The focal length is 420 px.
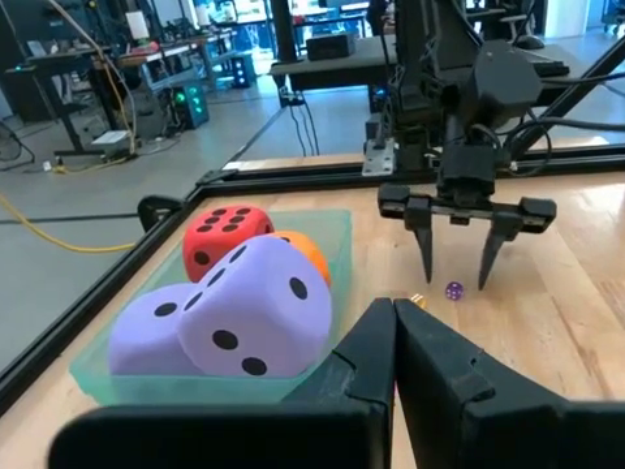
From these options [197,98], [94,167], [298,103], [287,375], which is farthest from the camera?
[197,98]

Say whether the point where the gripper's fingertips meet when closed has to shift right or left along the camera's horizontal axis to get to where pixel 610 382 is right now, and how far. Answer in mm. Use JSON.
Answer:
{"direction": "right", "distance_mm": 211}

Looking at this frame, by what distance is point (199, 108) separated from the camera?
181.52 inches

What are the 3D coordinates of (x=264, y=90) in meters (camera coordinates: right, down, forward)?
(-0.584, -1.815, 5.407)

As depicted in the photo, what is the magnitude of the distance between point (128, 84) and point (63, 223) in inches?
73.02

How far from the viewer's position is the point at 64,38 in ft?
13.15

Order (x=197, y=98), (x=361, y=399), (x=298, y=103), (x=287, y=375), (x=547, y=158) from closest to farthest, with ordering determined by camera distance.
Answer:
(x=361, y=399) → (x=287, y=375) → (x=547, y=158) → (x=298, y=103) → (x=197, y=98)

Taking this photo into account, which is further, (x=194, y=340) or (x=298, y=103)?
(x=298, y=103)

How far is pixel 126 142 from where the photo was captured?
4024mm

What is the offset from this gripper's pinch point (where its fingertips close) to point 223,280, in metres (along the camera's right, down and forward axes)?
(-0.078, 0.010, 0.174)

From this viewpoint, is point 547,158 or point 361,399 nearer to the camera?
point 361,399

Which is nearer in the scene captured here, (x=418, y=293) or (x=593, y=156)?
(x=418, y=293)

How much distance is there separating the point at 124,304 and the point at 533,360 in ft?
1.43

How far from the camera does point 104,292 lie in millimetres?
520

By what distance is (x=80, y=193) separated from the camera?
3341mm

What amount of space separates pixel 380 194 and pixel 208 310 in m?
0.24

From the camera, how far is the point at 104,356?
0.34 m

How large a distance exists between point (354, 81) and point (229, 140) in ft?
10.24

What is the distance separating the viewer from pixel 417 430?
0.261 feet

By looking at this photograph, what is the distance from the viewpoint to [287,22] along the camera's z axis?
3.568 ft

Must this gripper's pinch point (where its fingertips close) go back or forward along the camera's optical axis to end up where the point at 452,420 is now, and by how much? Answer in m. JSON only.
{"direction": "back", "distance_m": 0.048}

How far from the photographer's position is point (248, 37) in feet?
17.28

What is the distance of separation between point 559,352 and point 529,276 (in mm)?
109

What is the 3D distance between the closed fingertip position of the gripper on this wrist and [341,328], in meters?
0.31

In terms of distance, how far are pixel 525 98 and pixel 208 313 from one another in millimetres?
313

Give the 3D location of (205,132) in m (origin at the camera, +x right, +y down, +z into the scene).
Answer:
(-1.065, -1.027, 4.363)

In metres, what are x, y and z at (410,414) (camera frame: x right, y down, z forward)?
(0.020, 0.037, 0.085)
